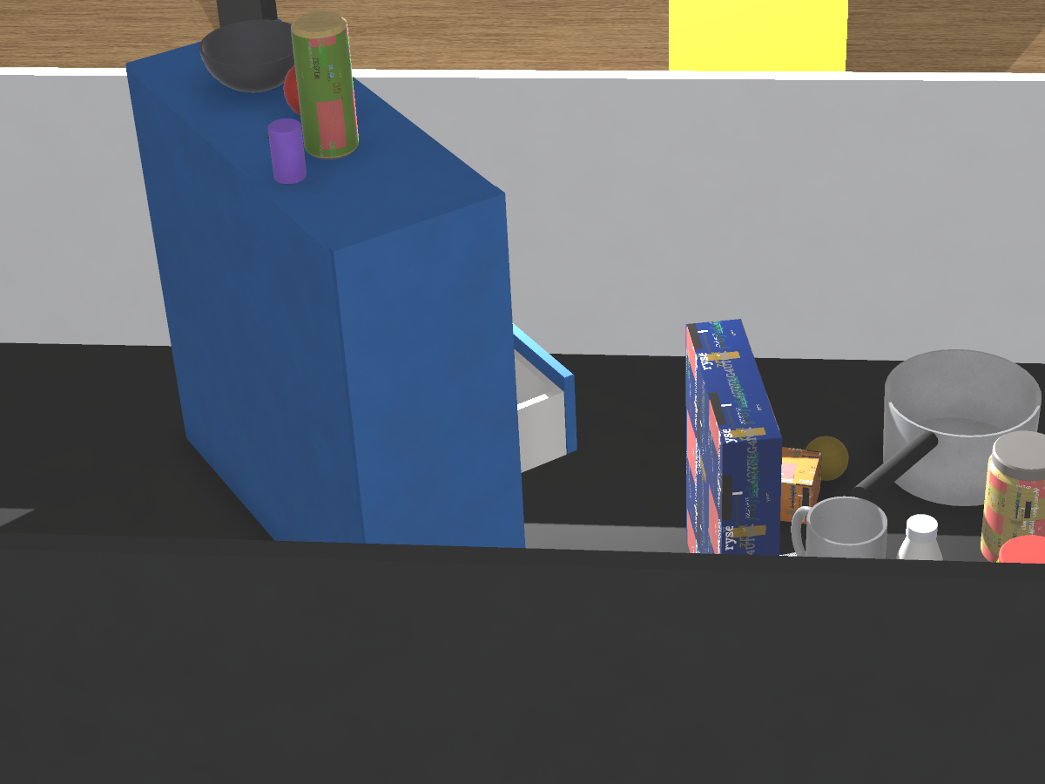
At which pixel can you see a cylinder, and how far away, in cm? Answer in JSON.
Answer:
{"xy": [287, 151], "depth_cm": 204.3}

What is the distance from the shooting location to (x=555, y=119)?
2560 mm

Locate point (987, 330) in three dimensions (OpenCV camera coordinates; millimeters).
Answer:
(568, -75, 2663)

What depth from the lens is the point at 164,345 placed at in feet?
9.201

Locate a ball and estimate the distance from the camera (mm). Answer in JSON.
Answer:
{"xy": [830, 456], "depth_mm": 2405}

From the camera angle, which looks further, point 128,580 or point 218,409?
point 218,409

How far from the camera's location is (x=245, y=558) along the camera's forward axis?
1.626 m

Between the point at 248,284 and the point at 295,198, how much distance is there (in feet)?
0.551

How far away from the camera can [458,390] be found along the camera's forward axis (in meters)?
2.117

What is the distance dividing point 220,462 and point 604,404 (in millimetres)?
456

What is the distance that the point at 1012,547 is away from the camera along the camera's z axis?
2151mm

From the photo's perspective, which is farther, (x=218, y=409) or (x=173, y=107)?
(x=218, y=409)

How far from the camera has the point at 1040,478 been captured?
2.218m

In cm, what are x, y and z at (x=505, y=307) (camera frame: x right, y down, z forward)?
(-1.6, -8.1, 209.9)

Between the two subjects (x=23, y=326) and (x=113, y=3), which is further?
(x=113, y=3)

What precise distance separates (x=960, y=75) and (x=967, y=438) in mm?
440

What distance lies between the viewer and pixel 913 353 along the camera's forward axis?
269.3 cm

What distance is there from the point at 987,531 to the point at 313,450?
709 mm

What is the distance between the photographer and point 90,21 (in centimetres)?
497.6
